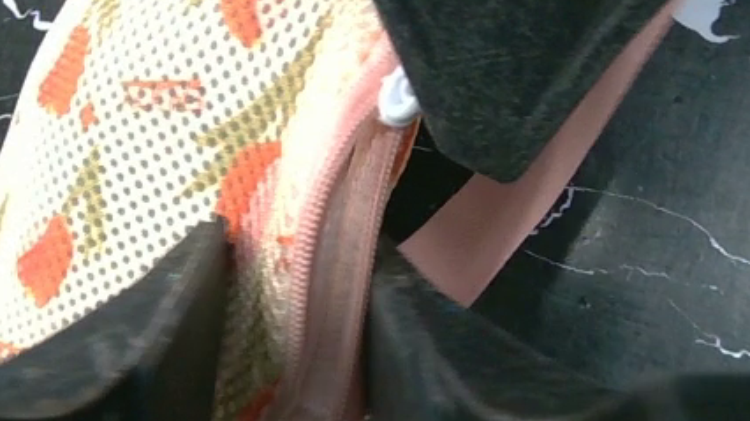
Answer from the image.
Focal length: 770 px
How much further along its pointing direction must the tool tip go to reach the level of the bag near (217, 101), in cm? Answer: Approximately 2 centimetres.
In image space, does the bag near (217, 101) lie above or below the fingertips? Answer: The bag near (217, 101) appears above the fingertips in the image.
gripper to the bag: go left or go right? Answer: Left for the bag.
